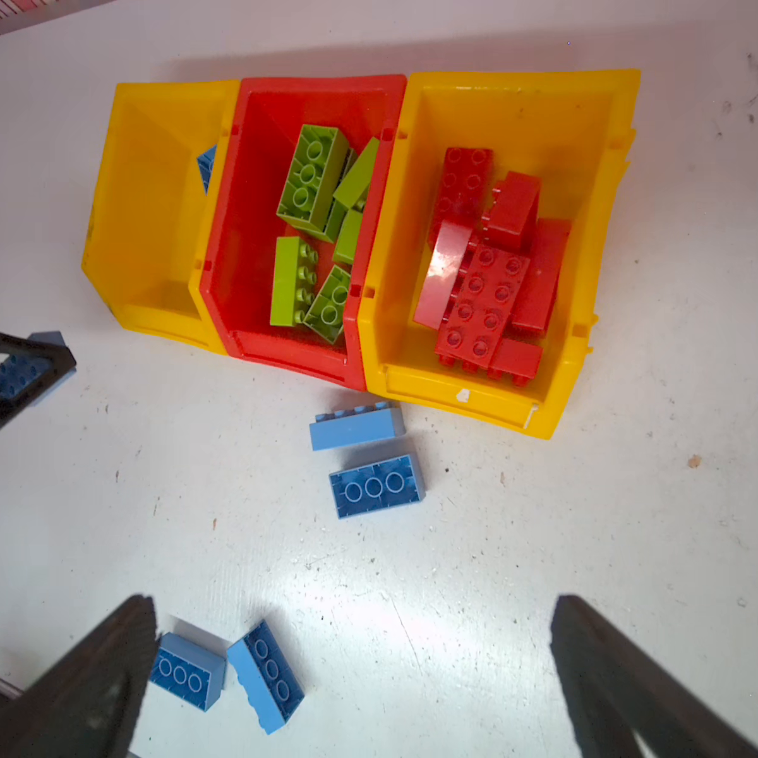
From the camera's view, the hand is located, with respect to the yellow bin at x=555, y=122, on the left.
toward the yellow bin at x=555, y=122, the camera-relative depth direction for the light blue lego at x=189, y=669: closer
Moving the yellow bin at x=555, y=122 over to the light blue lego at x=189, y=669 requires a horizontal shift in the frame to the left.
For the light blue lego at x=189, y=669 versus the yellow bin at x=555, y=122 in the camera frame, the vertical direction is down.
